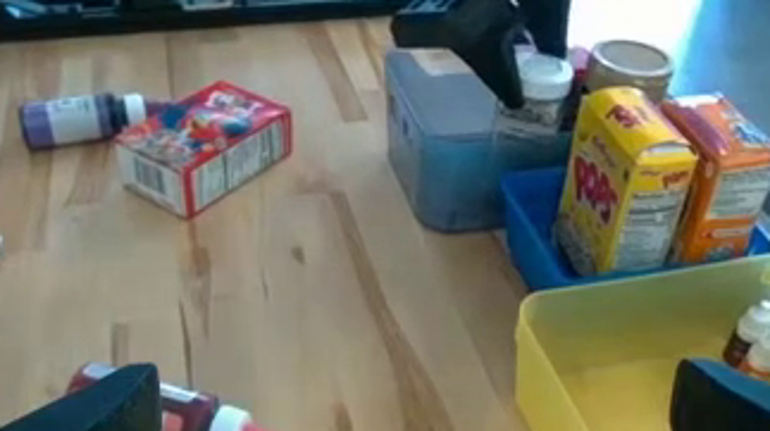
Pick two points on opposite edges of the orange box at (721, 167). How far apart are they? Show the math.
Real size ≈ 9.7 cm
Opposite edges: (717, 97), (728, 259)
Apparent size = √((728 − 717)² + (259 − 97)²) = 162 px
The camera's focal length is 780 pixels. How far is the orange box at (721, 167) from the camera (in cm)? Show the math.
Distance = focal length × real size ÷ apparent size = 780 × 9.7 ÷ 162 = 46.7 cm
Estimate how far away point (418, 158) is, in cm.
54.0
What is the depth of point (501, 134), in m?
0.513
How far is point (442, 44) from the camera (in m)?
0.451
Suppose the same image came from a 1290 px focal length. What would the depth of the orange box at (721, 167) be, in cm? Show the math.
Distance = focal length × real size ÷ apparent size = 1290 × 9.7 ÷ 162 = 77.2 cm
